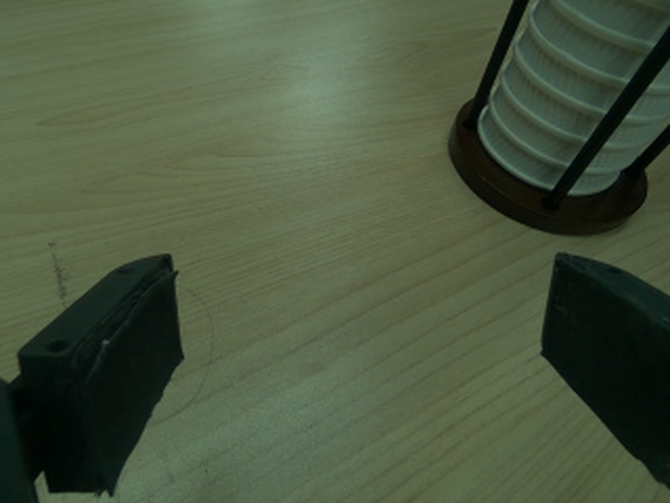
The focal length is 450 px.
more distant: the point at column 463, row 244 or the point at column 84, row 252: The point at column 463, row 244.
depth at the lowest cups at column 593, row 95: 192 millimeters.
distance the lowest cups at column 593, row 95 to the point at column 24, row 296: 240 millimeters.
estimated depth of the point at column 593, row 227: 226 millimeters.
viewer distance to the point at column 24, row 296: 164 millimeters.
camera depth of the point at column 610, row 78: 184 millimeters.
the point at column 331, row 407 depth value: 159 millimeters.
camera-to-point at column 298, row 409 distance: 157 millimeters.
